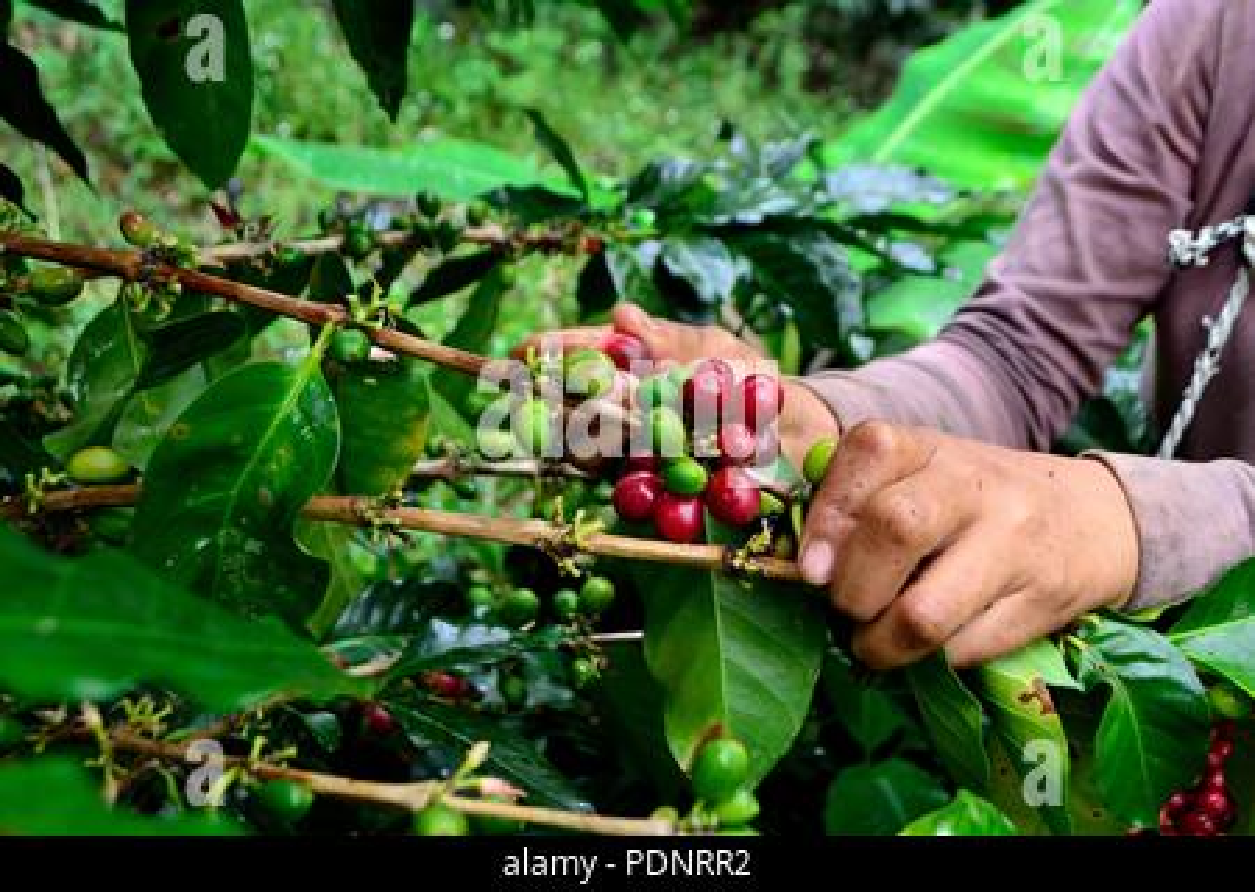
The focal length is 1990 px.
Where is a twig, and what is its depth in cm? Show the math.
Location: (411, 793)
Endpoints: (110, 737), (673, 832)
Size in the image = √((673 - 110)² + (832 - 737)²) = 571 px
True size ≈ 18.4 cm
Depth = focal length × true size / size in the image = 1990 × 18.4 / 571 = 64.1 cm
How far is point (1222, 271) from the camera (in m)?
1.045
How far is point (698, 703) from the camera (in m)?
0.795
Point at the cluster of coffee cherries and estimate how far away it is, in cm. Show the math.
Location: (693, 441)
Endpoints: (620, 335), (746, 525)
Size in the image = √((746 - 620)² + (525 - 335)²) = 228 px
True size ≈ 9.0 cm
Depth = focal length × true size / size in the image = 1990 × 9.0 / 228 = 78.6 cm
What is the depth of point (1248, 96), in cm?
103.5
